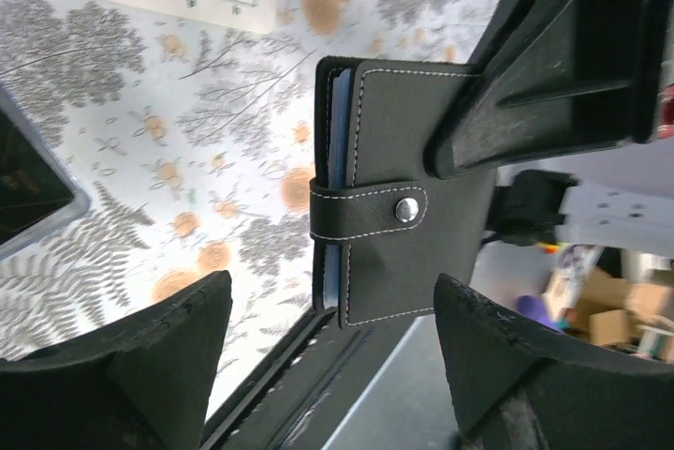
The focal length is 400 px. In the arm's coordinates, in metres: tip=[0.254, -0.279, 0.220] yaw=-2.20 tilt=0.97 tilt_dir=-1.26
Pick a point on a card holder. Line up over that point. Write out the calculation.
Card holder: pixel (403, 217)
Where the gripper would land: (151, 223)
Gap right in the image ≈ 0.031 m
Gap up in the image ≈ 0.022 m
Image right, in the arm's axes = (cos(yaw), sin(yaw)) = (cos(-2.20), sin(-2.20)) = (-0.589, -0.808)
Image up, in the arm's axes = (-sin(yaw), cos(yaw)) = (0.808, -0.589)
Move = gap right × image right + gap up × image up = 0.031 × (-0.589, -0.808) + 0.022 × (0.808, -0.589) = (0.000, -0.038) m
New position = tip + move = (0.254, -0.279) + (0.000, -0.038) = (0.254, -0.317) m
Length of the move = √(0.000² + (-0.038)²) = 0.038 m
Lined up to begin with (within 0.02 m)? 0.038 ≥ 0.02, so no
